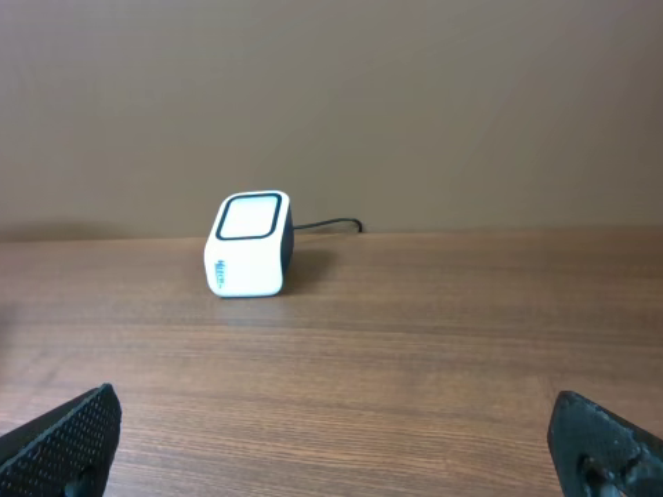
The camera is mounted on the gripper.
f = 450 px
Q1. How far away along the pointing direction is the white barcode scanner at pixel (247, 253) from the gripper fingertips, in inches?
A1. Roughly 14.8in ahead of the tips.

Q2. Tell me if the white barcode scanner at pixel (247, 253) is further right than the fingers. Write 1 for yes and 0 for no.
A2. 0

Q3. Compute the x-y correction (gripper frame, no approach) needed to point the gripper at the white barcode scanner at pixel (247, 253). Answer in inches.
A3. It's 3.9in left and 5.6in down in the gripper's frame.

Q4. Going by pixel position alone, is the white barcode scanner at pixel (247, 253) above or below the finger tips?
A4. In the image, the white barcode scanner at pixel (247, 253) is above the finger tips.

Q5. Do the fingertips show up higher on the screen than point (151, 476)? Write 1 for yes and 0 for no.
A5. 1.

